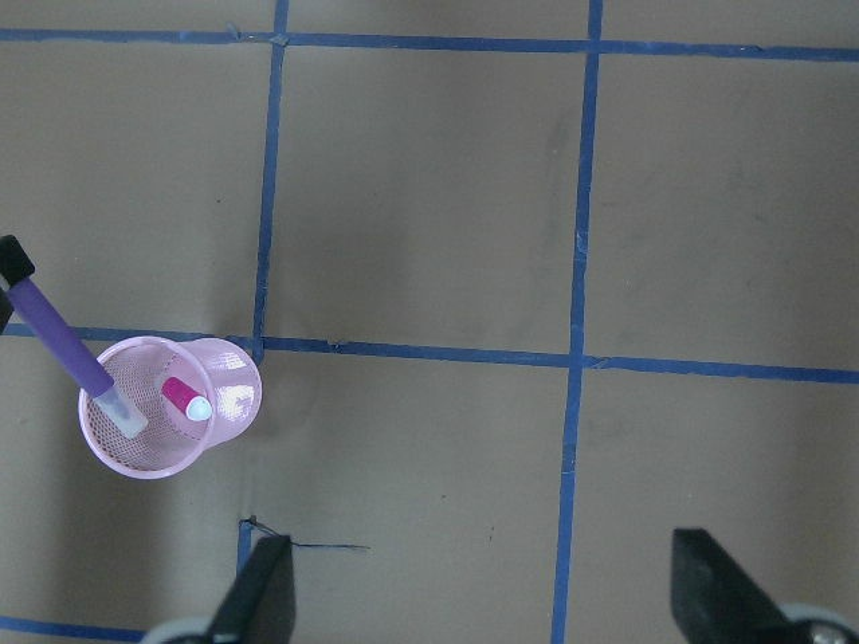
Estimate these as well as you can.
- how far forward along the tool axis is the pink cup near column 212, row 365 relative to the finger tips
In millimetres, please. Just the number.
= 258
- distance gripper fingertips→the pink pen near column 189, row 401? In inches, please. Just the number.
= 10.8
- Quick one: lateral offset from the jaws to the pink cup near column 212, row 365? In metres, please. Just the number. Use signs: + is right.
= -0.159
